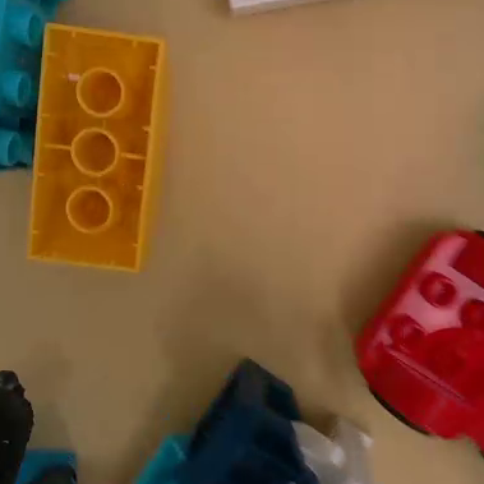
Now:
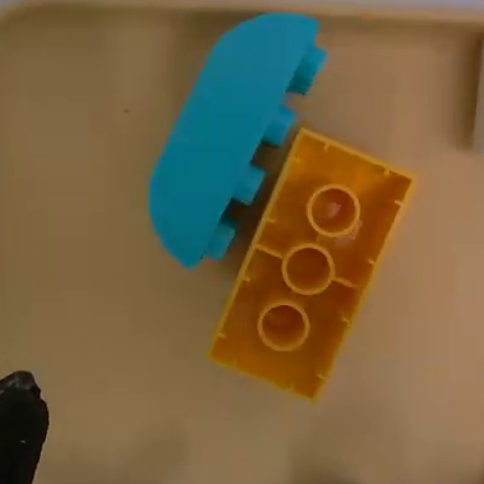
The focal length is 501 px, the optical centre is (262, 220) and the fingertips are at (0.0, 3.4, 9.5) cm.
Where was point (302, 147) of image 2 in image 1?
[53, 41]
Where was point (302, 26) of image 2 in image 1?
out of view
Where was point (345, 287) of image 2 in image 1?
[133, 160]
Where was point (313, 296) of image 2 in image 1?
[108, 175]
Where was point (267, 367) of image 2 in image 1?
[86, 250]
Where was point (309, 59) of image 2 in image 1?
out of view
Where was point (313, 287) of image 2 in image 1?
[105, 167]
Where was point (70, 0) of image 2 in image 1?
out of view
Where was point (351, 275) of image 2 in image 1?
[136, 147]
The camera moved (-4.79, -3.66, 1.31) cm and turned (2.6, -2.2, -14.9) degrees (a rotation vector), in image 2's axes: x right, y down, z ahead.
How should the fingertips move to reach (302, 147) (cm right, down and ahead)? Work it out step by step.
In image 1: (53, 41)
Lens distortion: small
With the camera's turn undone = (53, 41) rotated by (-2.6, 2.2, 14.9) degrees = (127, 25)
Disparity in x = 127 − 302 = -175 px
Pixels from centre = 127 − 262 = -135 px
Depth = (focal length × move right − pixels from centre × move ahead) / disparity = (501 × (-4.79) − (-135) × 1.31) / (-175) = (-2399.79 − (-176.85)) / (-175) = -2222.94 / (-175) = 12.7 cm
Right of the camera = (x − centre x) × depth / focal length = (302 − 262) × 12.7 / 501 = 1.0 cm
Down from the camera = (y − centre y) × depth / focal length = (147 − 220) × 12.7 / 501 = -1.9 cm
Offset = (right, down, depth) − fingertips = (1.0, -1.9, 12.7) − (0.0, 3.4, 9.5) = (1.0, -5.3, 3.2) cm
Would the fingertips close on that exact spot? no
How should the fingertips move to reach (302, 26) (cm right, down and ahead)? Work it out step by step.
In image 1: out of view, so can't triangulate
Depth ≈ 11.4 cm
Right of the camera = (x − centre x) × depth / focal length = (302 − 262) × 11.4 / 501 = 0.9 cm
Down from the camera = (y − centre y) × depth / focal length = (26 − 220) × 11.4 / 501 = -4.4 cm
Offset = (right, down, depth) − fingertips = (0.9, -4.4, 11.4) − (0.0, 3.4, 9.5) = (0.9, -7.8, 1.9) cm
Would the fingertips close on that exact spot? no
